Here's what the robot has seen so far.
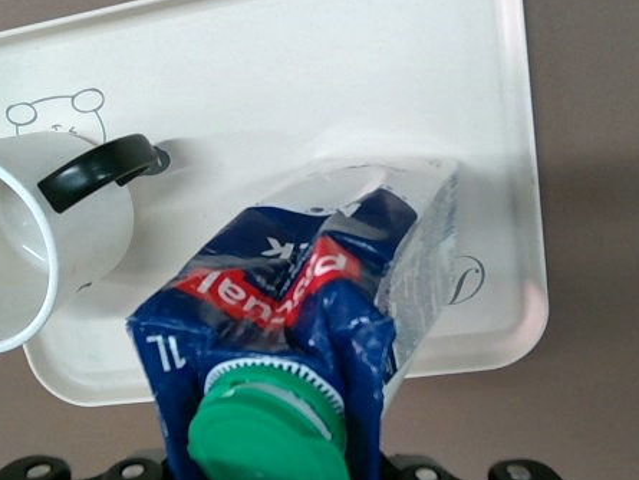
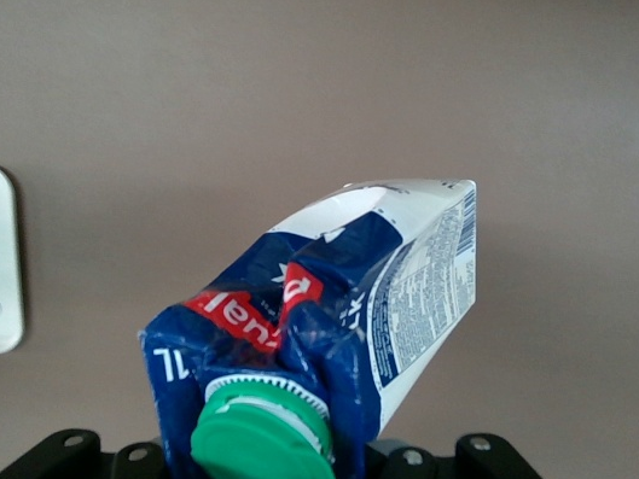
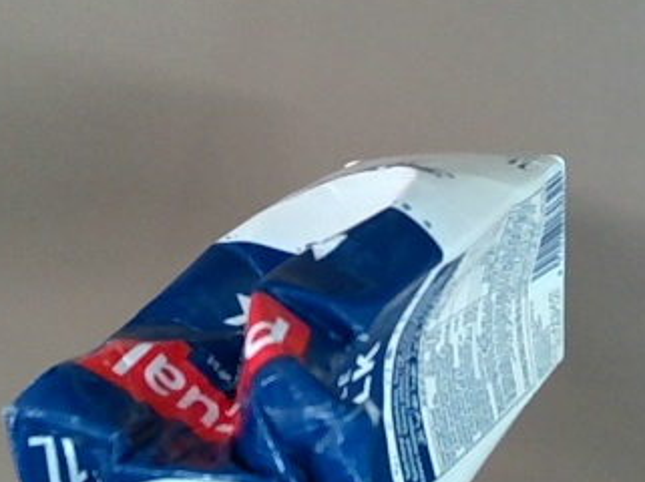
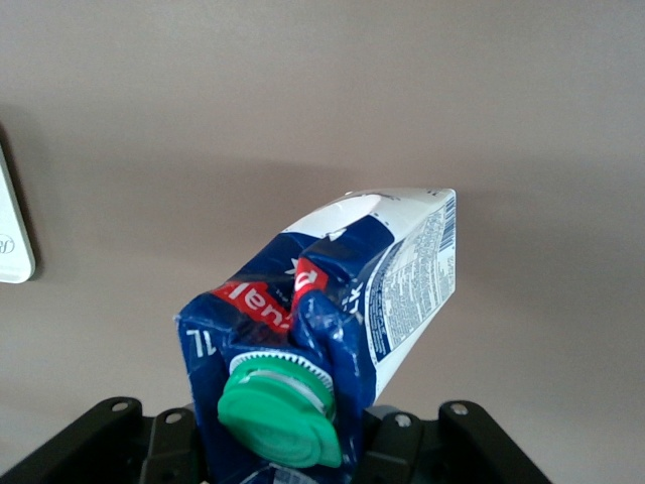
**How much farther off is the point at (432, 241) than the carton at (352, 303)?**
approximately 8.3 centimeters

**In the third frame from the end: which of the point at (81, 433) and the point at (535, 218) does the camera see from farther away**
the point at (535, 218)

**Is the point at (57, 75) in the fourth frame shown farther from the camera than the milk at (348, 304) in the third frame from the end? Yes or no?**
yes

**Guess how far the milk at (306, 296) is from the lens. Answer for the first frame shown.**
approximately 9.9 centimeters

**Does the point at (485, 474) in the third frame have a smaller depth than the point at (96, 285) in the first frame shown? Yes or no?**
no

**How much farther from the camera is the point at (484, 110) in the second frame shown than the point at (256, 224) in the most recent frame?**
7.6 centimeters

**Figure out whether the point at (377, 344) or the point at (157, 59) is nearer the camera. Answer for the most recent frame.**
the point at (377, 344)

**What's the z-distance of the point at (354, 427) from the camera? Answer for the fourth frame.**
approximately 10.1 centimeters

